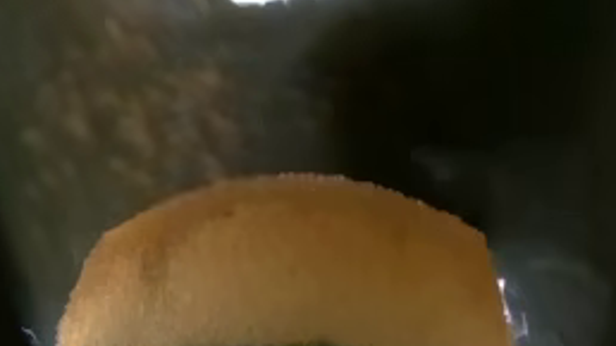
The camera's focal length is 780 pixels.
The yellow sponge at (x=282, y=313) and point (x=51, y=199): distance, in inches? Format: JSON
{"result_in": 4}
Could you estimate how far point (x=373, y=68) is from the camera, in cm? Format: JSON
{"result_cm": 15}
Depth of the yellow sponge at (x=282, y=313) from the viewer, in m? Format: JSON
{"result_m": 0.08}
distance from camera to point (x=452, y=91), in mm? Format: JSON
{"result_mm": 148}
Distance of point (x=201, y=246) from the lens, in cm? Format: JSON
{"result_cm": 8}
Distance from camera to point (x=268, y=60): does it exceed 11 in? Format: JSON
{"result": false}
